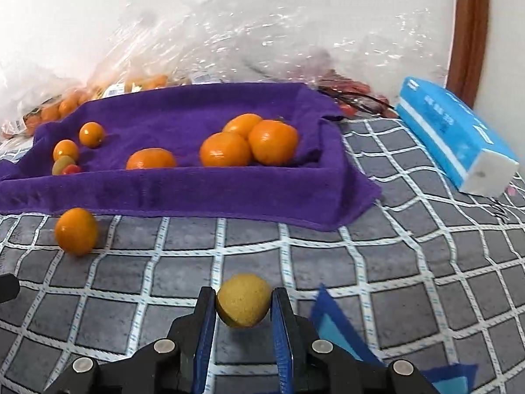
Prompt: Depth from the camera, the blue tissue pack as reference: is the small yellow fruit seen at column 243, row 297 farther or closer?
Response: closer

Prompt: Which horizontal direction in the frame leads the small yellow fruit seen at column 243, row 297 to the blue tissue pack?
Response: right

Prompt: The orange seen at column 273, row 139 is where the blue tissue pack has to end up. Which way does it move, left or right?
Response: left

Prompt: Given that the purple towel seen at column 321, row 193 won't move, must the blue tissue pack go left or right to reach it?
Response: left

